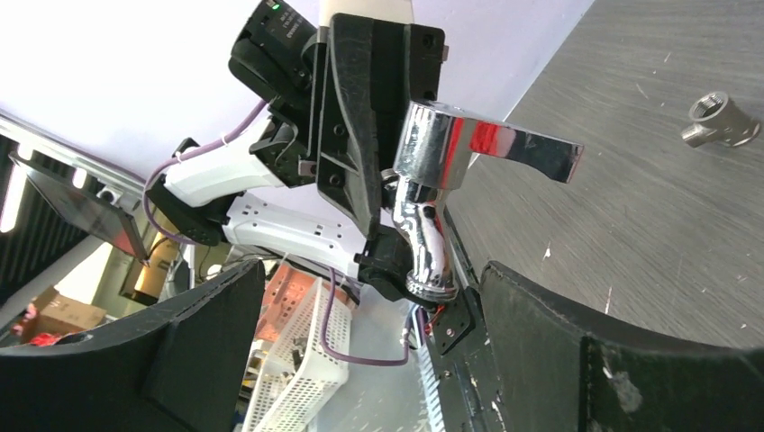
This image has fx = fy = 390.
the small silver fitting @ 723,125 offset from gripper (L/R): 267 mm to the right
forward reach from the gripper tips to the small silver fitting @ 723,125: 162 mm
